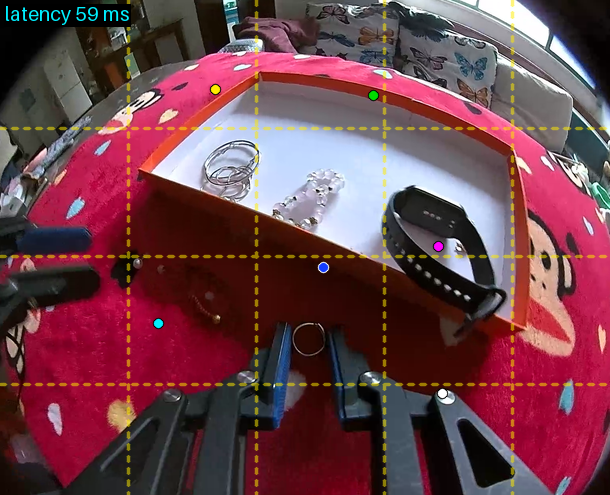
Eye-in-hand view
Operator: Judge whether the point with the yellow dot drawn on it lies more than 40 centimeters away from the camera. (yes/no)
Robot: no
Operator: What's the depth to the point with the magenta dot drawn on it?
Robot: The depth of the point with the magenta dot drawn on it is 14.7 centimeters.
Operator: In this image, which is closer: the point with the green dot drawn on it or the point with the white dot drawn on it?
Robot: Depth-wise, of the point with the green dot drawn on it and the point with the white dot drawn on it, the nearer is the point with the white dot drawn on it.
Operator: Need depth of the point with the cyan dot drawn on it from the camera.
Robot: From the viewpoint of this photo, the point with the cyan dot drawn on it is 13.0 centimeters away.
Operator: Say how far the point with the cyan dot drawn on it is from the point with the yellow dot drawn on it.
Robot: In the real scene, the point with the cyan dot drawn on it and the point with the yellow dot drawn on it are separated by 32.3 centimeters, point to point.
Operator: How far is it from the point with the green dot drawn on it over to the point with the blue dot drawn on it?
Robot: The straight-line distance between the point with the green dot drawn on it and the point with the blue dot drawn on it is 19.2 centimeters.
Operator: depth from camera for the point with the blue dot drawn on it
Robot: From where the picture was taken, the point with the blue dot drawn on it is about 14.4 centimeters away.
